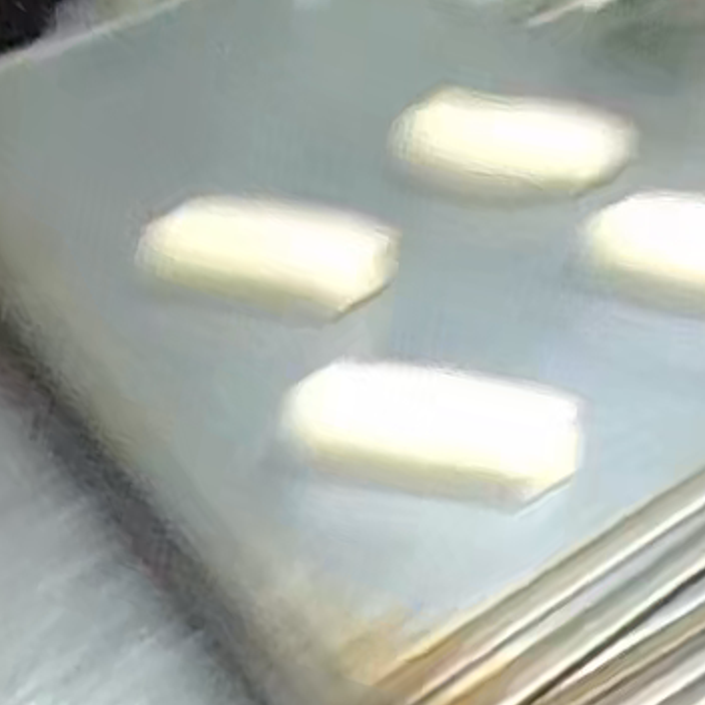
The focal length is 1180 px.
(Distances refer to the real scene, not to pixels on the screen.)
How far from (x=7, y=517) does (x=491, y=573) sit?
21.5 centimetres

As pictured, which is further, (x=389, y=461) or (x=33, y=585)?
(x=33, y=585)

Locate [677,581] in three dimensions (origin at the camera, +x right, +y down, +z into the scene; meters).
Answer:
(0.117, 0.082, 0.422)

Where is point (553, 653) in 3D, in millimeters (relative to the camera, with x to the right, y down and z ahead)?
(69, 103, 401)

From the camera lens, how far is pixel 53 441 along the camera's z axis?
1.720 feet

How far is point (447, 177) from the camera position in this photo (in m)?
0.563

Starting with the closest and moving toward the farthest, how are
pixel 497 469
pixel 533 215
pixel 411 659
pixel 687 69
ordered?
pixel 411 659 < pixel 497 469 < pixel 533 215 < pixel 687 69

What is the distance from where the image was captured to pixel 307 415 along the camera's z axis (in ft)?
1.453

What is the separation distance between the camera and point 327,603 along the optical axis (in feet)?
1.323

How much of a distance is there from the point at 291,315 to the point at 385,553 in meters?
0.121

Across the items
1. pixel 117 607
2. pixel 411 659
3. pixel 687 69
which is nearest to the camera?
pixel 411 659

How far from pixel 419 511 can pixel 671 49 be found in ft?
1.719

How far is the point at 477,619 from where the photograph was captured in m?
0.400

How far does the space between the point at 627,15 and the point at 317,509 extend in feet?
1.727

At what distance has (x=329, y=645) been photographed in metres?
0.395

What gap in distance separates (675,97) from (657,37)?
0.070 metres

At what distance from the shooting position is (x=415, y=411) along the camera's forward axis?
1.459 ft

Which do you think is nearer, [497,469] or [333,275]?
[497,469]

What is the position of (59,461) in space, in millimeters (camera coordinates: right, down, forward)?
(-130, 48, 523)

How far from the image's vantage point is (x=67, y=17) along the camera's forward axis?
98.3cm

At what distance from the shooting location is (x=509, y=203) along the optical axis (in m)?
0.567

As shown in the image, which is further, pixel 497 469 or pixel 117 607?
pixel 117 607

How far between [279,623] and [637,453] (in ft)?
0.494
